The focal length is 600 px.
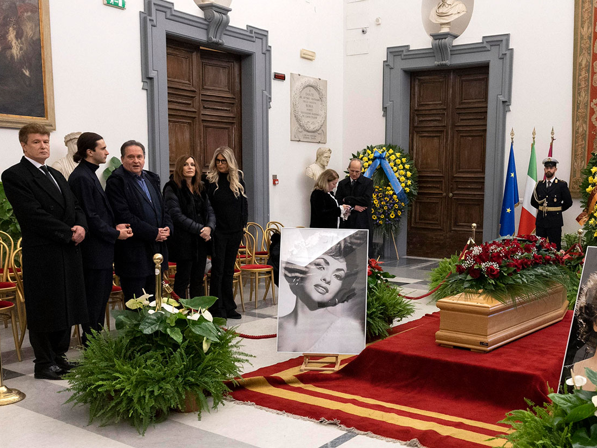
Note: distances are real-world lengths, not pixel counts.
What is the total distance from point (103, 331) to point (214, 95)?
536 centimetres

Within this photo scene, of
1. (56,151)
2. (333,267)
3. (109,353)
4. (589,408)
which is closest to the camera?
(589,408)

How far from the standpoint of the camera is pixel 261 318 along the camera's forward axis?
574 centimetres

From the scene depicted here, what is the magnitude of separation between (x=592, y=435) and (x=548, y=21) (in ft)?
25.7

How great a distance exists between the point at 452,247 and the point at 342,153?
2.48 m

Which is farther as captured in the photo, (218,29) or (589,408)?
(218,29)

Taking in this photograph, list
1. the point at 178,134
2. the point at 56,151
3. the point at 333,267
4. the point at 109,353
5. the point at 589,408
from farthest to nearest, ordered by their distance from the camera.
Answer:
the point at 178,134, the point at 56,151, the point at 333,267, the point at 109,353, the point at 589,408

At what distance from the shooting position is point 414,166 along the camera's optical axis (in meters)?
9.98

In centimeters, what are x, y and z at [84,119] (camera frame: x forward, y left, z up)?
(642, 228, 111)

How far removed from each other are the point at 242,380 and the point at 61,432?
3.49 feet

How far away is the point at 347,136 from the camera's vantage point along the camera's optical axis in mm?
10367

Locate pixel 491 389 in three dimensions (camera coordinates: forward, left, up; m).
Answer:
(3.44, -1.12, -0.95)

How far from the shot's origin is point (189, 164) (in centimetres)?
511

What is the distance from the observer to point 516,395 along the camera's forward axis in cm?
334

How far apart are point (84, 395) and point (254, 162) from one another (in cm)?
560

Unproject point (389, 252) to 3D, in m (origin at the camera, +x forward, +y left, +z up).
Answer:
(10.01, -1.53, -0.48)

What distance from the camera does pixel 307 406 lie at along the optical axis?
11.2 ft

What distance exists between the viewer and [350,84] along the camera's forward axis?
10.3 m

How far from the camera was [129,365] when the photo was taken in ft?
10.3

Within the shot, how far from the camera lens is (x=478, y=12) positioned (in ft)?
29.4

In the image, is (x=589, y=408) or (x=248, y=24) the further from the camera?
(x=248, y=24)

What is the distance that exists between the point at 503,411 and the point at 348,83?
7831 mm

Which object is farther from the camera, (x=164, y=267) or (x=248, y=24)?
(x=248, y=24)
